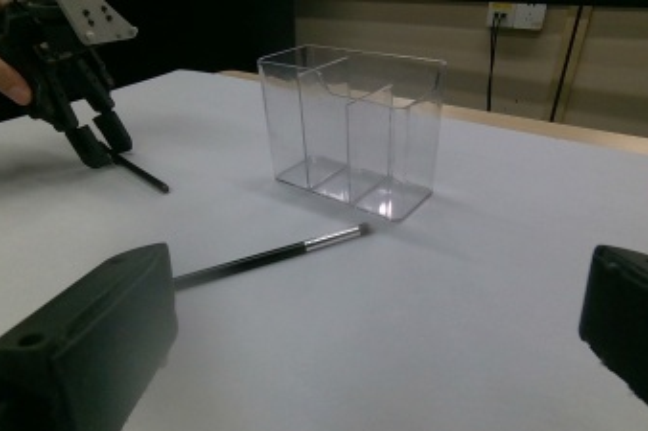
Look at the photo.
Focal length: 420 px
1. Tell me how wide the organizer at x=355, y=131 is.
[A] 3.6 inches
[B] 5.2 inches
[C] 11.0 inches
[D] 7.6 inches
B
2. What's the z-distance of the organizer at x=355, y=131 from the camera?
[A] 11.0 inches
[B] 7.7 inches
A
